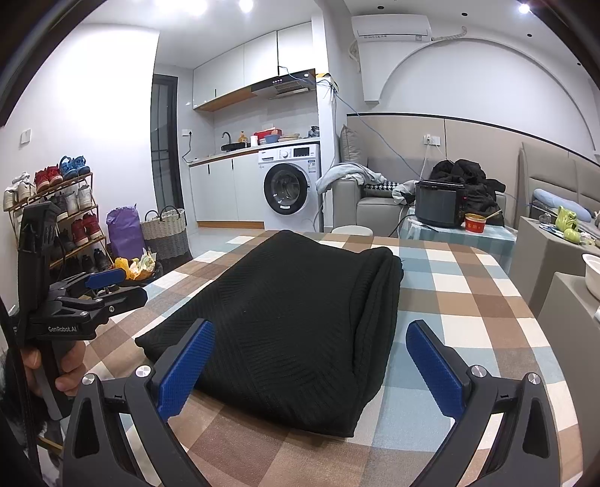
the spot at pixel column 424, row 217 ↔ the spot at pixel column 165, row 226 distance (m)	1.76
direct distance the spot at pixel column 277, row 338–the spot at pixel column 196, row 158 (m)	3.67
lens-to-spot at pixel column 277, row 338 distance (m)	0.25
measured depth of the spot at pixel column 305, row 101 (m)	2.43
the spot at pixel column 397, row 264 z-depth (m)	0.39
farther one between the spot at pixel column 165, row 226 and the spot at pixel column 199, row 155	spot at pixel column 199, row 155
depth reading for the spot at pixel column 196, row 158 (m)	3.04
